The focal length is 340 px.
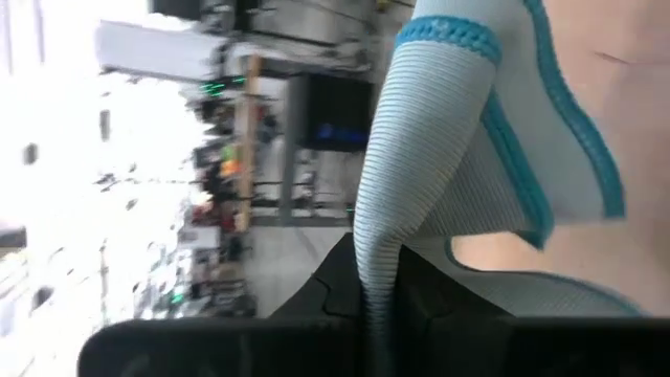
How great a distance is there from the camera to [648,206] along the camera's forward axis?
15.8 centimetres

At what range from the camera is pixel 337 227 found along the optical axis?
108.36 inches

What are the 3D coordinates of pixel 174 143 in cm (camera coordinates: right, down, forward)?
(-184.8, -53.8, 381.2)

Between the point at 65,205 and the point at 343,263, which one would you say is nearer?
the point at 343,263

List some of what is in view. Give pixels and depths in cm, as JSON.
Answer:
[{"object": "light blue towel", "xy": [378, 274], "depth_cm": 8.0}]

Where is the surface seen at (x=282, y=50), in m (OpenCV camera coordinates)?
(-0.476, -1.206, 2.892)

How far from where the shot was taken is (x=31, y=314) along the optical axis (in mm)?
3128

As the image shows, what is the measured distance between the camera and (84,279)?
11.838 ft

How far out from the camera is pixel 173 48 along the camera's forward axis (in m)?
3.541

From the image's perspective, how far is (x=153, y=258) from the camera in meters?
4.061

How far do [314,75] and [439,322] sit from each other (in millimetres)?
2301

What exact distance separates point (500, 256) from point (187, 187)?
423.5cm

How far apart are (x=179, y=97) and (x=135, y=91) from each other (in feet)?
1.416

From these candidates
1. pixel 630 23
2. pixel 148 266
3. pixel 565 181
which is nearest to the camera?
pixel 565 181

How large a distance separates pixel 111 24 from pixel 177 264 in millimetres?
2755

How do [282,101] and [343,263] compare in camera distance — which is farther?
[282,101]

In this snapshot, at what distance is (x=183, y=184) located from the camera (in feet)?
13.079

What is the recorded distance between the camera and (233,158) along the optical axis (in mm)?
2496
